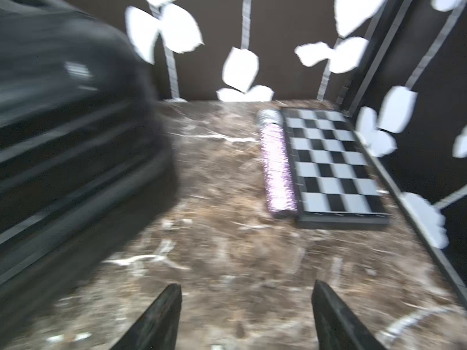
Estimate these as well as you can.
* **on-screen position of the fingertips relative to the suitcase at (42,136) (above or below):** Below.
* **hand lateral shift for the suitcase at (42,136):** Left 15.4cm.
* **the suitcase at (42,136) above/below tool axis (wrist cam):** Up 4.8cm.
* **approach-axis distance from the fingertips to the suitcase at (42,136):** 8.3cm.
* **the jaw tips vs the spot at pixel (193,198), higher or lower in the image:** Lower.
